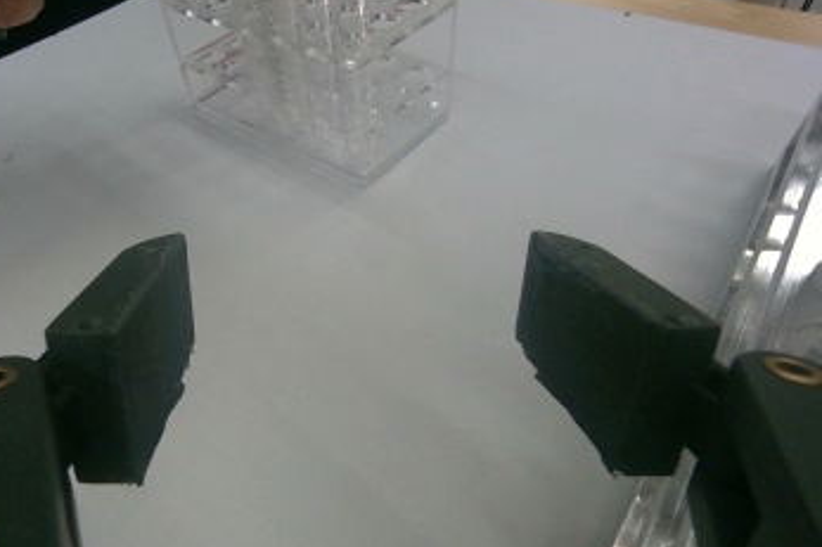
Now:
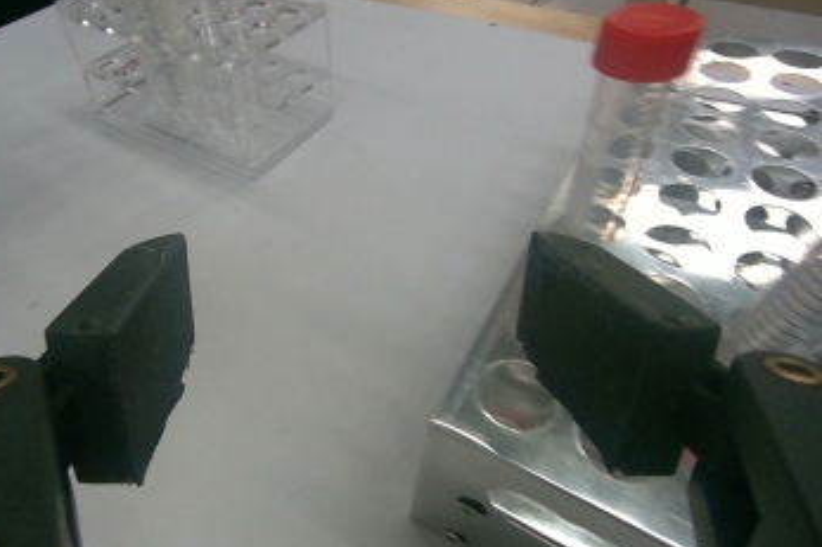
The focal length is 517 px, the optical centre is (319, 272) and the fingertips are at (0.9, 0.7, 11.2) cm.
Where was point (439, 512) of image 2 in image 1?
out of view
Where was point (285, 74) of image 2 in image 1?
[400, 71]
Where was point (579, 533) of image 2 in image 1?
out of view
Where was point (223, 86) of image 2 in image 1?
[336, 84]
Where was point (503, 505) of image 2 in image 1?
out of view
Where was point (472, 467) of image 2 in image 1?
out of view
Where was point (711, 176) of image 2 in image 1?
out of view
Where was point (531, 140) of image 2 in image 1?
[684, 153]
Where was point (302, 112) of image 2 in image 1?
[418, 114]
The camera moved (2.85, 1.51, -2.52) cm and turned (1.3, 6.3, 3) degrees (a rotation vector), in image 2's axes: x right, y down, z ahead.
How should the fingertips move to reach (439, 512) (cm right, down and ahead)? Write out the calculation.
In image 1: out of view, so can't triangulate
Estimated depth ≈ 15.7 cm
Right of the camera = (x − centre x) × depth / focal length = (439 − 319) × 15.7 / 517 = 3.6 cm
Down from the camera = (y − centre y) × depth / focal length = (512 − 272) × 15.7 / 517 = 7.3 cm
Offset = (right, down, depth) − fingertips = (3.6, 7.3, 15.7) − (0.9, 0.7, 11.2) = (2.7, 6.6, 4.5) cm
Would the fingertips close on that exact spot? no
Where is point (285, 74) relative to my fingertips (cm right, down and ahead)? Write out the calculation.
In image 1: (400, 71)
Lens distortion: small
Without the rotation = (400, 71) rotated by (-1.3, -6.3, -3) degrees = (332, 84)
Shift in x = 332 − 285 = 47 px
Pixels from centre = 332 − 319 = 13 px
Depth = (focal length × move right − pixels from centre × move ahead) / shift = (517 × 2.85 − 13 × (-2.52)) / 47 = (1473.45 − (-32.76)) / 47 = 1506.21 / 47 = 32.0 cm
Right of the camera = (x − centre x) × depth / focal length = (285 − 319) × 32.0 / 517 = -2.1 cm
Down from the camera = (y − centre y) × depth / focal length = (74 − 272) × 32.0 / 517 = -12.3 cm
Offset = (right, down, depth) − fingertips = (-2.1, -12.3, 32.0) − (0.9, 0.7, 11.2) = (-3.0, -13.0, 20.8) cm
Would the fingertips close on that exact spot? no
